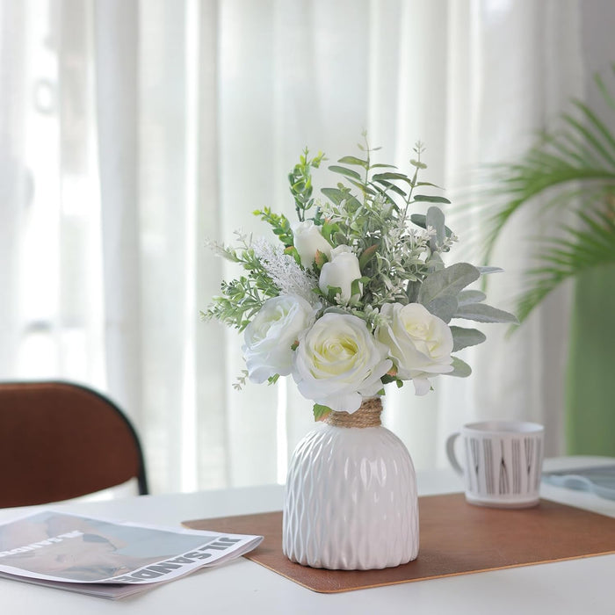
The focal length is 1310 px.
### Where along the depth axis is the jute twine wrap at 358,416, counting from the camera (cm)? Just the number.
113.7

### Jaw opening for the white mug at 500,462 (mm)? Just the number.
104

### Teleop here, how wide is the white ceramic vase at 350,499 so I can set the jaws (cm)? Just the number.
11.0

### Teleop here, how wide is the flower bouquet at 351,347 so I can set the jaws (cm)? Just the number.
26.2

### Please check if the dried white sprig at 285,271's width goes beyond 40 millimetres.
no

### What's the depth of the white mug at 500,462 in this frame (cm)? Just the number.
134.6

